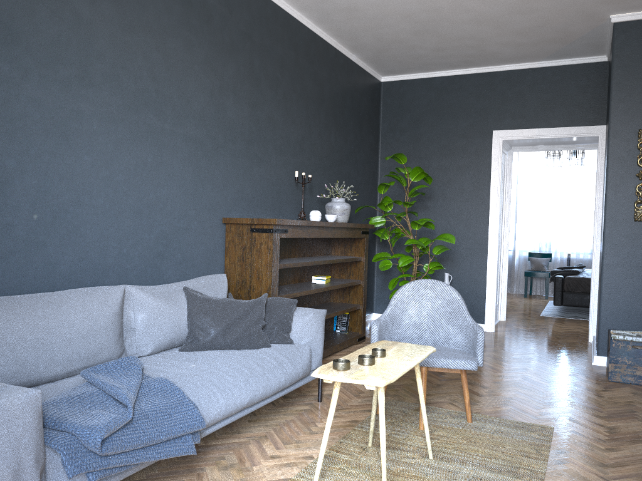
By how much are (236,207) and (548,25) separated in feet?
10.7

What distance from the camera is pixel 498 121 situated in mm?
6264

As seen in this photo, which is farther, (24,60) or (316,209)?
(316,209)

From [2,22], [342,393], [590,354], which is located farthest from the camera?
[590,354]

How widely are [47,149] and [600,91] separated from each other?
5.39 meters

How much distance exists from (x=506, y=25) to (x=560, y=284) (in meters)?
3.94

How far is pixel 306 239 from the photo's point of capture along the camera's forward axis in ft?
16.8

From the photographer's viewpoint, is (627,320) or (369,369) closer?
(369,369)

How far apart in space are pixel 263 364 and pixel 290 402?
0.71 metres

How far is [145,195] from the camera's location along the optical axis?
10.9 ft

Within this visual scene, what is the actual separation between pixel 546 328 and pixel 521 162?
4.72m

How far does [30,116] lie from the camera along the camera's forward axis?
2.62 metres

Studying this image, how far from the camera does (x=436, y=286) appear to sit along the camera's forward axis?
11.5 ft

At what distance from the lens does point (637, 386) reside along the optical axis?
13.7 feet

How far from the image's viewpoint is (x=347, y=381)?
6.95 feet

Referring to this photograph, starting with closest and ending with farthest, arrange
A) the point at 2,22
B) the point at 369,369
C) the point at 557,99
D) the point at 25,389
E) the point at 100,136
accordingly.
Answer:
1. the point at 25,389
2. the point at 369,369
3. the point at 2,22
4. the point at 100,136
5. the point at 557,99

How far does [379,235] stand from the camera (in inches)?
235

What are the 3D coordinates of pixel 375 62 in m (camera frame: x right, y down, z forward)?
(0.61, -2.10, 6.26)

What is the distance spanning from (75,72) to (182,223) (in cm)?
113

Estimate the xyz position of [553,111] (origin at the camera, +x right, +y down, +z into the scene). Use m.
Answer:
(2.52, -1.50, 6.01)

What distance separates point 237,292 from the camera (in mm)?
3998

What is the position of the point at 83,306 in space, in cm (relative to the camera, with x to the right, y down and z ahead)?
(-108, 26, 253)
